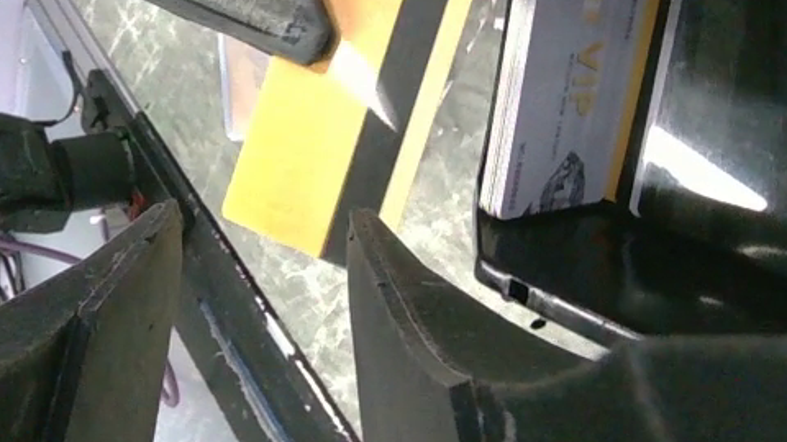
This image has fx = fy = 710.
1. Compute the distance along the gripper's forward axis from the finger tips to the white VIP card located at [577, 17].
0.097 meters
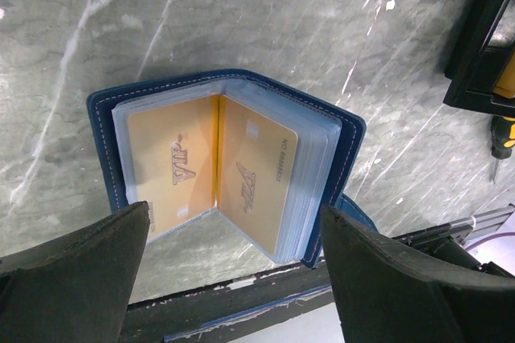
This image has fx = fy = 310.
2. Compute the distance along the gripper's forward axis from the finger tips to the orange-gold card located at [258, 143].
0.028 meters
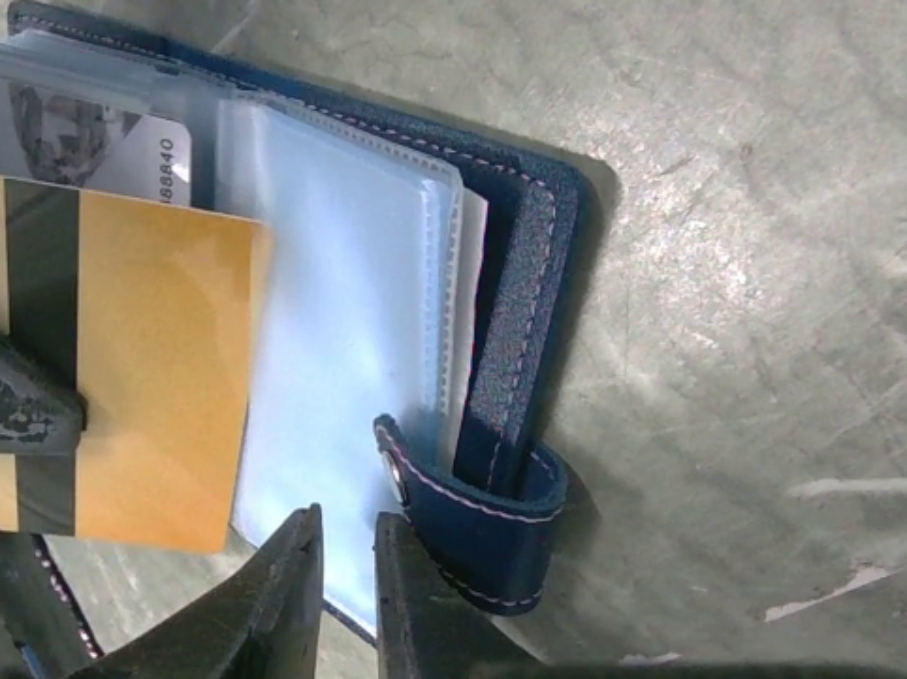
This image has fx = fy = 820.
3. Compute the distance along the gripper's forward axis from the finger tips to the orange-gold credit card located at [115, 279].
0.041 meters
